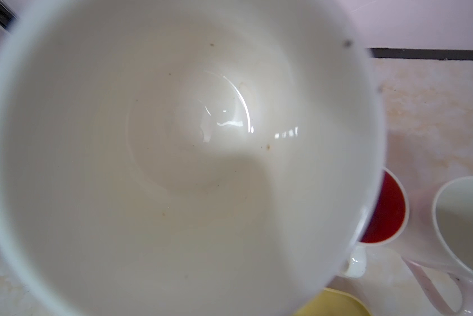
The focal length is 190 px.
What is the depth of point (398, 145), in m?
0.280
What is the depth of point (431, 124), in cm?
28.1
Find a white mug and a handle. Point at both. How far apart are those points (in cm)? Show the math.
White mug: at (383, 230), depth ≈ 19.4 cm
Handle: at (355, 266), depth ≈ 19.2 cm
Offset in the image plane ≈ 4.5 cm
Depth offset = 19.4 − 19.2 = 0.2 cm
Distance = √(offset in the image plane² + depth offset²) = √(4.5² + 0.2²) = 4.5 cm
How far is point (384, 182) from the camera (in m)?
0.206
